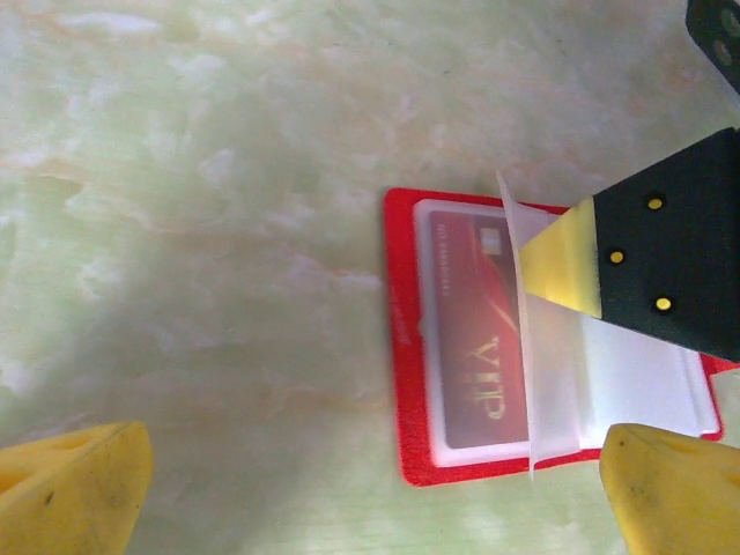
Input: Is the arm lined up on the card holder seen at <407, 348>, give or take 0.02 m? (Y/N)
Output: N
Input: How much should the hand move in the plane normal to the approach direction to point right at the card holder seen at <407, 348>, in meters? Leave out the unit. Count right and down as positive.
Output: 0.011, 0.030
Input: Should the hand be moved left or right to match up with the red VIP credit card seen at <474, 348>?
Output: right
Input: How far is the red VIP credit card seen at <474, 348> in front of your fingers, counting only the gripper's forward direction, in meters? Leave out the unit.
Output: 0.064
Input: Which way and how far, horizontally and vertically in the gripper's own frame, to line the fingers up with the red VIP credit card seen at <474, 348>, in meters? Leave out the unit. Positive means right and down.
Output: 0.036, 0.031
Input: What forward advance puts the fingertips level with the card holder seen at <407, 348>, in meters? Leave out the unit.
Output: 0.062
